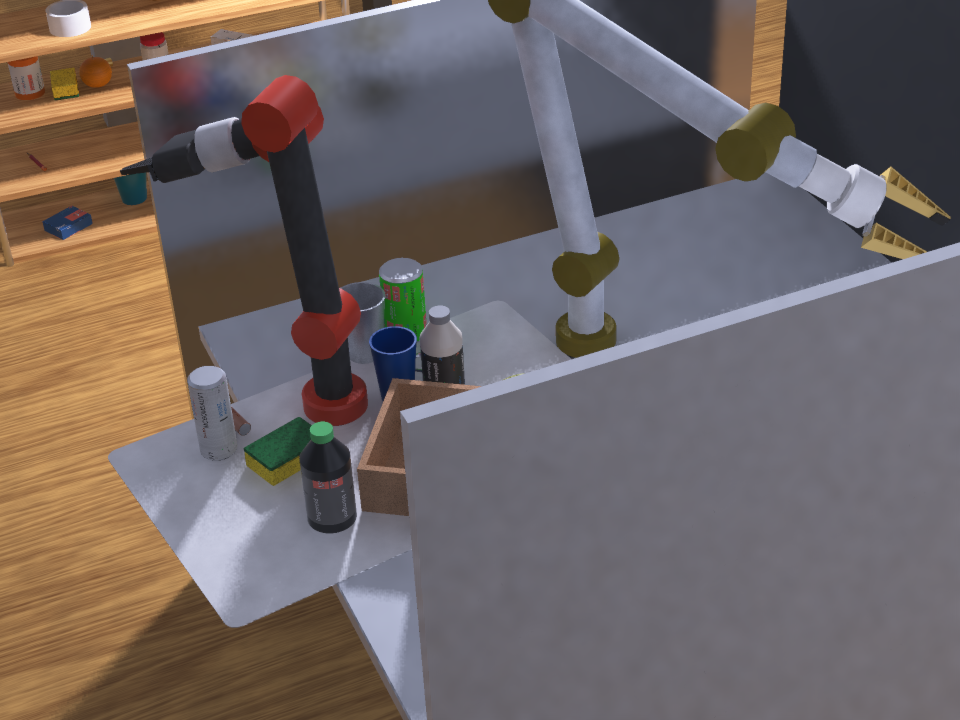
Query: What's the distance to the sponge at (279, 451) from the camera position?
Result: About 7.6 feet
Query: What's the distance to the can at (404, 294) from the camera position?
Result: About 8.2 feet
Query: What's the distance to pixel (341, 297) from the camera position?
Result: About 7.7 feet
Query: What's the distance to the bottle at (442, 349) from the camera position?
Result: About 7.8 feet
